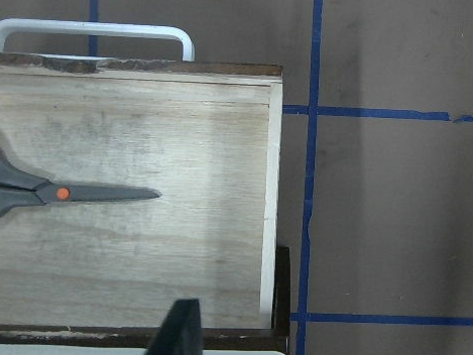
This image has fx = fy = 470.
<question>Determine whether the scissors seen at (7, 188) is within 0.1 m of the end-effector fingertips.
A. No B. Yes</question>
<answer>A</answer>
